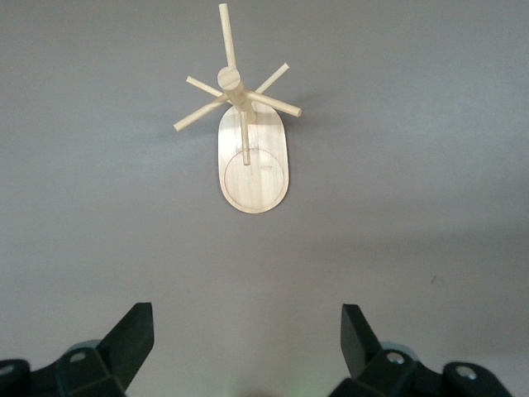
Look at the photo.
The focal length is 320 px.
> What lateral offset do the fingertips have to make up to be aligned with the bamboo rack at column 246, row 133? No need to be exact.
Left: 2 centimetres.
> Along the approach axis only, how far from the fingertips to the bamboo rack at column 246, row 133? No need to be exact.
33 centimetres.
